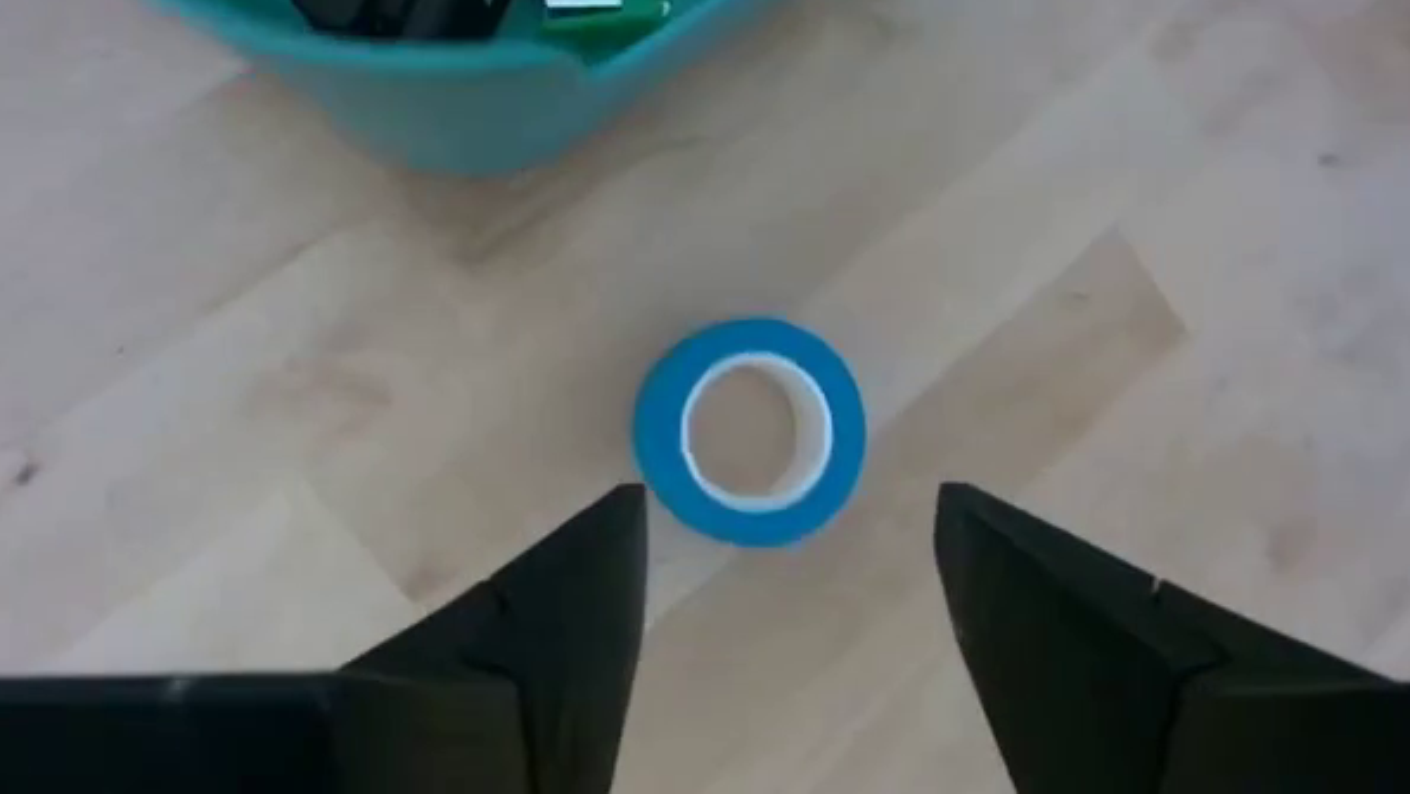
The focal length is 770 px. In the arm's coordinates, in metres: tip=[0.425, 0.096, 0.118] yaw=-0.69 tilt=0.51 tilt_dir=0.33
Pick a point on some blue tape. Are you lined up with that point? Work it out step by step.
Blue tape: at (750, 434)
Where the gripper would land: (637, 474)
Error right in the image ≈ 0.034 m
Error up in the image ≈ 0.012 m
Image right, in the arm's axes = (cos(yaw), sin(yaw)) = (cos(-0.69), sin(-0.69)) = (0.771, -0.637)
Image up, in the arm's axes = (-sin(yaw), cos(yaw)) = (0.637, 0.771)
Move = error right · image right + error up · image up = 0.034 · (0.771, -0.637) + 0.012 · (0.637, 0.771) = (0.034, -0.012) m
Target = tip + move = (0.425, 0.096) + (0.034, -0.012) = (0.459, 0.084) m
Length of the move = √(0.034² + (-0.012)²) = 0.036 m
Lined up (within 0.02 m)? 0.036 ≥ 0.02, so no
